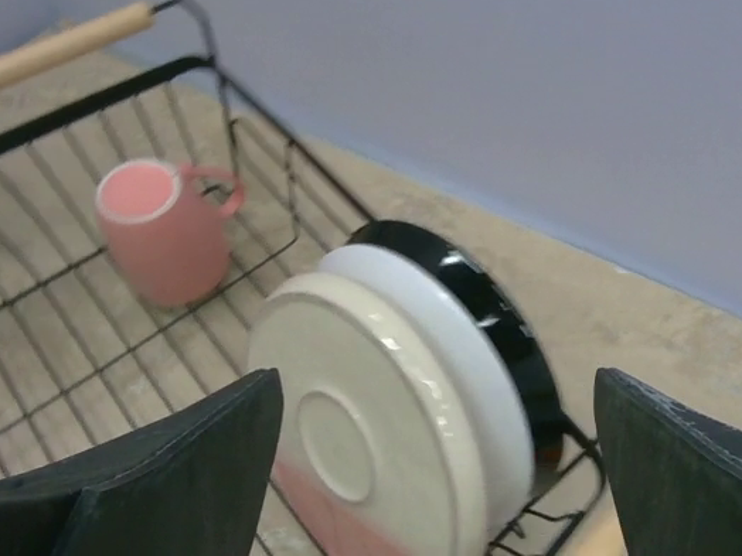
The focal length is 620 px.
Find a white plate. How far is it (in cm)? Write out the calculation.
Pixel: (371, 265)
Edge pixels: (364, 245), (529, 494)
Size in pixels = √((529 - 364)² + (494 - 245)²) = 299 px
Real size ≈ 16.7 cm
Depth = focal length · real size / size in pixels = 620 · 16.7 / 299 = 34.6 cm
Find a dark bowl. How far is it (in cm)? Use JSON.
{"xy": [397, 236], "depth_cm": 36.1}
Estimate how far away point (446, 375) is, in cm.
31.0
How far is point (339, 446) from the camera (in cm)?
36.9
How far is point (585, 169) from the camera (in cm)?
52.7
